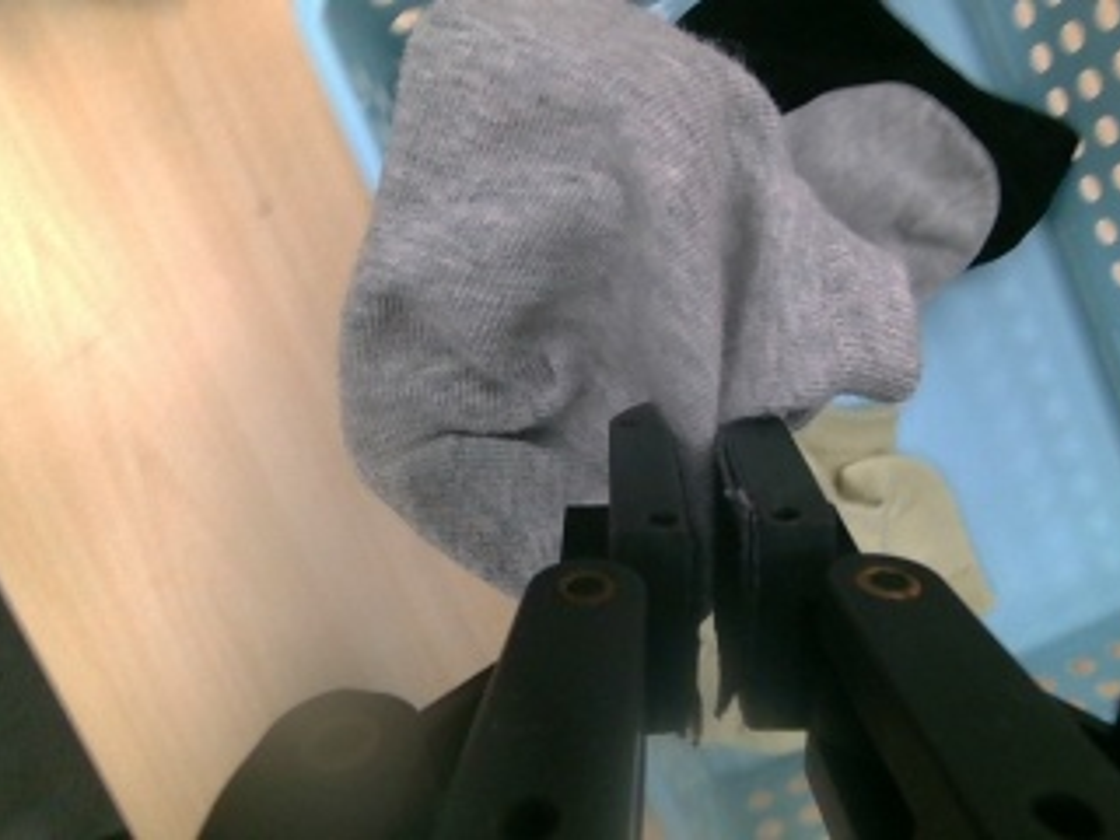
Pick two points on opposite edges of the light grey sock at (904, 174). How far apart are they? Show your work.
True size ≈ 6.9 cm
Endpoints: (827, 95), (978, 251)
Size in pixels = √((978 − 827)² + (251 − 95)²) = 217 px
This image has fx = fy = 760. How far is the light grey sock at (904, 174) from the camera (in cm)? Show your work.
Distance from the camera = focal length × true size / size in pixels = 760 × 6.9 / 217 = 24.2 cm
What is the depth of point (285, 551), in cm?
28.1
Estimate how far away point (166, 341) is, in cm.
27.3
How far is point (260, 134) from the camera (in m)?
0.266
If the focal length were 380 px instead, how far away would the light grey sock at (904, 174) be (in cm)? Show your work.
Distance from the camera = focal length × true size / size in pixels = 380 × 6.9 / 217 = 12.1 cm
